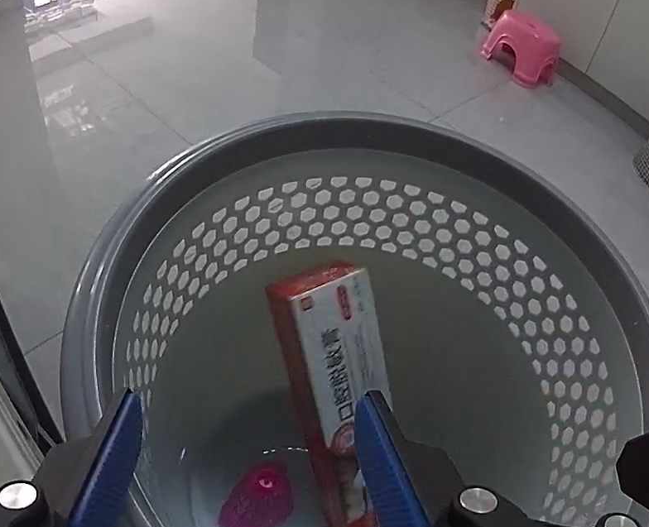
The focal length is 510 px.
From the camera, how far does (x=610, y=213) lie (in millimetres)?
1498

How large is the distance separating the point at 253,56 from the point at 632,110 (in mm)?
1659

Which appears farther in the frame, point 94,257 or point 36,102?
point 36,102

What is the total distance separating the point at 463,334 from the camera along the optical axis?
12.62 inches

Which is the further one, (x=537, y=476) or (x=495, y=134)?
(x=495, y=134)

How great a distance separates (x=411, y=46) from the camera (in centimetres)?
194.3

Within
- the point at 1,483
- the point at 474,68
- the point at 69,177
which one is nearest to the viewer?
the point at 1,483

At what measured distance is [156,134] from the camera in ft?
4.38

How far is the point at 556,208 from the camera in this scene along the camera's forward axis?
0.25 meters

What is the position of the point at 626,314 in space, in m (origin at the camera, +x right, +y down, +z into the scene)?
(0.155, 0.025, 0.226)

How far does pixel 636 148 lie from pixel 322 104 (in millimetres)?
1380

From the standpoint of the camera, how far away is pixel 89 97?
4.604 ft

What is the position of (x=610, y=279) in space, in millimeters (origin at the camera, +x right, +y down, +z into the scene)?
(150, 7, 235)

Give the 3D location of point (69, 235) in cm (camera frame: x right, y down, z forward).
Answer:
(-58.5, -6.7, 106.4)

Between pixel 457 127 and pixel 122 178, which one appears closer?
pixel 122 178

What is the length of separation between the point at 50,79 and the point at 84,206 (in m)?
0.66

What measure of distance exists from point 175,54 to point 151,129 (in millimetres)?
460

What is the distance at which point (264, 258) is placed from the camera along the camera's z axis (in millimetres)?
296

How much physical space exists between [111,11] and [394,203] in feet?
6.71

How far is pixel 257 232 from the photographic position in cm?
27.8

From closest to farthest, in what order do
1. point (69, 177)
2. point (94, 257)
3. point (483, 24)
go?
point (94, 257)
point (69, 177)
point (483, 24)

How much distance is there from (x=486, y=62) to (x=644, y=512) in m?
2.15

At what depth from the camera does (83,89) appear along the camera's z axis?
4.684 ft
